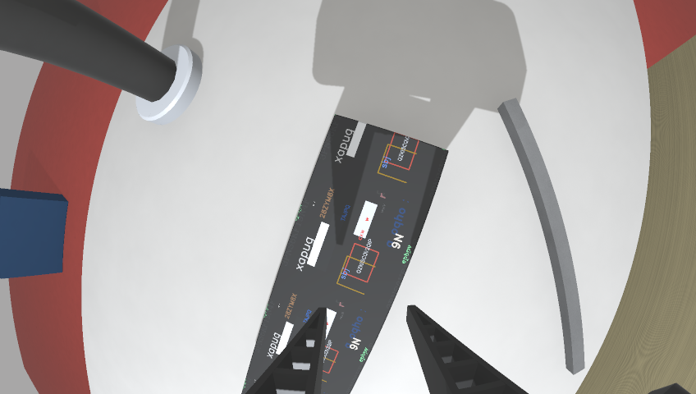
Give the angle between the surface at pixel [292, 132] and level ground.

0°.

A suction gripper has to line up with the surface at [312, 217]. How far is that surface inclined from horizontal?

0°.

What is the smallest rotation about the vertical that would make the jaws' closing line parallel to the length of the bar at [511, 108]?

71°.

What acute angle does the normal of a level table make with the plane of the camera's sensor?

79°.

